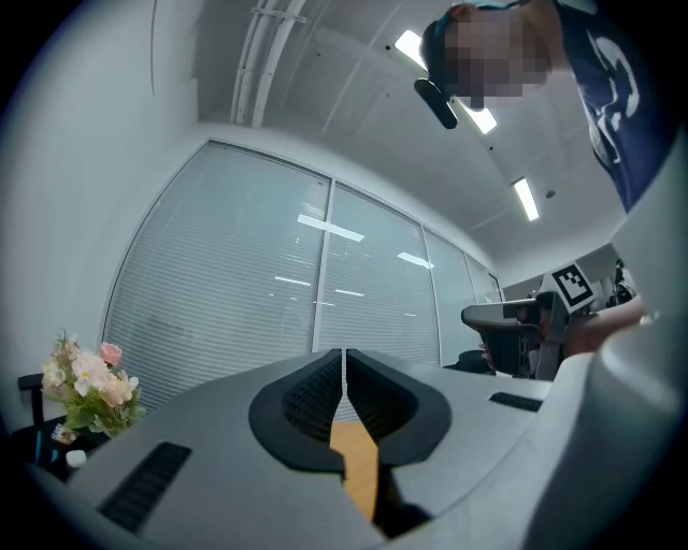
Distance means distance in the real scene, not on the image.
measured distance the spot at (x=489, y=220) to the spot at (x=235, y=172): 12.2 ft
measured distance the spot at (x=464, y=245) to the spot at (x=409, y=225): 4.7 ft
measured distance the spot at (x=219, y=264) to the spot at (x=410, y=131): 8.5 ft
the spot at (x=235, y=172) z distance from camera: 2.9 ft
the spot at (x=219, y=264) depth (from camera): 2.3 ft
